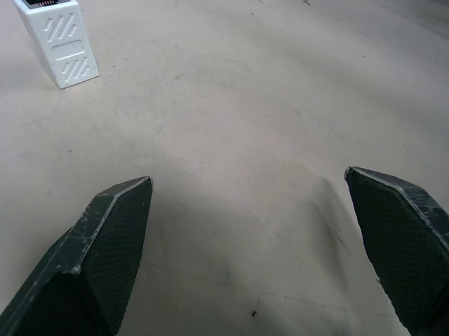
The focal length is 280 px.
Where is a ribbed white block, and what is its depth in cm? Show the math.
Position in the image: (57, 40)
Edges: (39, 46), (84, 24)
Apparent span = √((84 − 39)² + (46 − 24)²) = 50 px
True span ≈ 2.1 cm
Depth = focal length × true span ÷ apparent span = 280 × 2.1 ÷ 50 = 11.8 cm
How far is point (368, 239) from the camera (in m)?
0.084
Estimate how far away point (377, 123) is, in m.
0.134
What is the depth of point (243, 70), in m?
0.151
